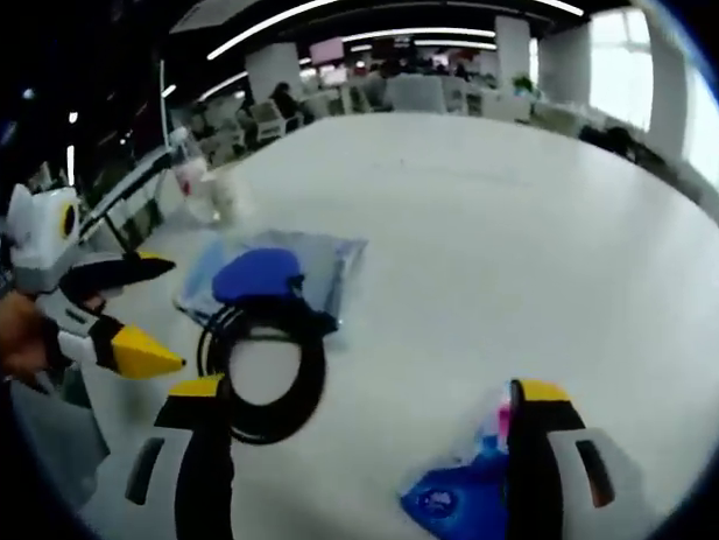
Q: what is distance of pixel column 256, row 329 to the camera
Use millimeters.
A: 190mm
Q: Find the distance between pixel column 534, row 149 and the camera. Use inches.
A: 17.4in
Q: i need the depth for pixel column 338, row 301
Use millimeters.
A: 179mm
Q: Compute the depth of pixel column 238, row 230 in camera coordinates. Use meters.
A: 0.330m
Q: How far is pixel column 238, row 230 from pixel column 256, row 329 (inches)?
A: 7.9in
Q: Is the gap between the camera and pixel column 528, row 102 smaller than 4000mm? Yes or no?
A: yes
